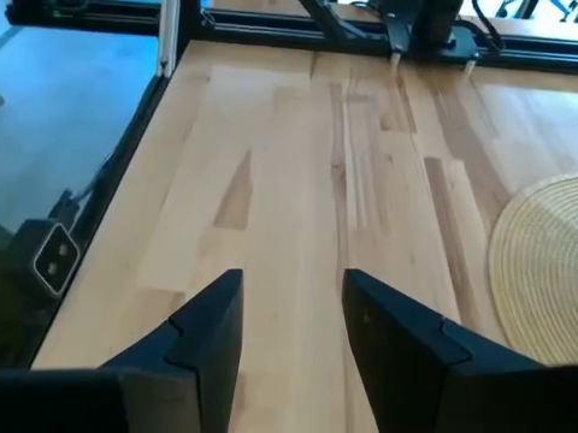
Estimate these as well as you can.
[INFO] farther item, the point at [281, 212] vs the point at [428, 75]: The point at [428, 75]
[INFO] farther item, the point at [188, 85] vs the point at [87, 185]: The point at [188, 85]
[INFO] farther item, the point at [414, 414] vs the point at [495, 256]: The point at [495, 256]
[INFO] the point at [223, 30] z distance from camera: 57.2 centimeters
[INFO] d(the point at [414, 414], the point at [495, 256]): 33.4 centimeters
